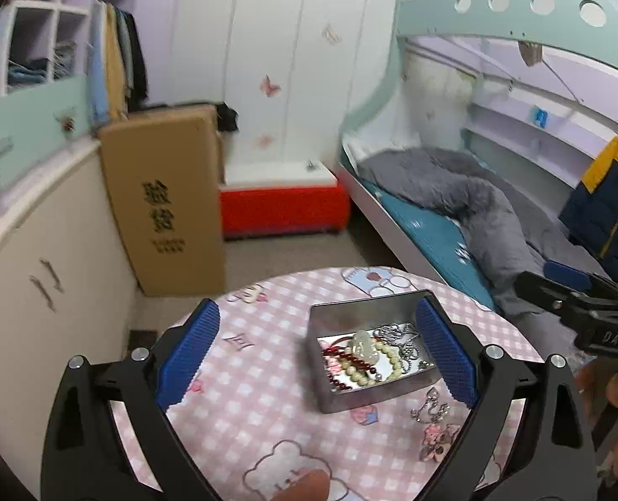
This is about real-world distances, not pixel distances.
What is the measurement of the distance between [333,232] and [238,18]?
1.49m

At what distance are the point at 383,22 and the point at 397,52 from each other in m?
0.23

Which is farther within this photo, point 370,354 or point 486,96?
point 486,96

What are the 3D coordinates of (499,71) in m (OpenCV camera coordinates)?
(1.487, -1.360, 1.222)

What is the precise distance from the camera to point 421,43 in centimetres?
120.4

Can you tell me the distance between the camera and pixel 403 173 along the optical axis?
1318 millimetres

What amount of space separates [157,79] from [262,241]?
1.16 meters

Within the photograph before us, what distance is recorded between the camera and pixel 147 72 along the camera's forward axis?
94.0 cm

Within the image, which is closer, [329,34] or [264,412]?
[264,412]

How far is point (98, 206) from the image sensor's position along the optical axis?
708 millimetres

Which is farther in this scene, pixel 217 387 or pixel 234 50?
pixel 234 50

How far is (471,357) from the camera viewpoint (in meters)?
0.07

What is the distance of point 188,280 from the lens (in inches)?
44.06

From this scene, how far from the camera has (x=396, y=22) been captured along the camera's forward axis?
110.9 centimetres

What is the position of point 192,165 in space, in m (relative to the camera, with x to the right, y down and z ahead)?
(-0.416, -0.291, 0.815)

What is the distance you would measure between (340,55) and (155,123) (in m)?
1.20

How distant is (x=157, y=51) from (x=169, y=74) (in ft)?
0.58

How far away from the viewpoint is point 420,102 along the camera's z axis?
60.97 inches

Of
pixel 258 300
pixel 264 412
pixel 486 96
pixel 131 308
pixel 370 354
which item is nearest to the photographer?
pixel 264 412

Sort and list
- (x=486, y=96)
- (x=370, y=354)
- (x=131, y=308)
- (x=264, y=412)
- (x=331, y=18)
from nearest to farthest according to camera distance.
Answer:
(x=264, y=412) → (x=370, y=354) → (x=131, y=308) → (x=331, y=18) → (x=486, y=96)

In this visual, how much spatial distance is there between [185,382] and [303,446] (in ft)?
0.59

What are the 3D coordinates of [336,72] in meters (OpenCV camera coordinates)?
(0.166, -1.094, 1.318)

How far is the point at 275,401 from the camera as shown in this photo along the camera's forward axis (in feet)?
0.74
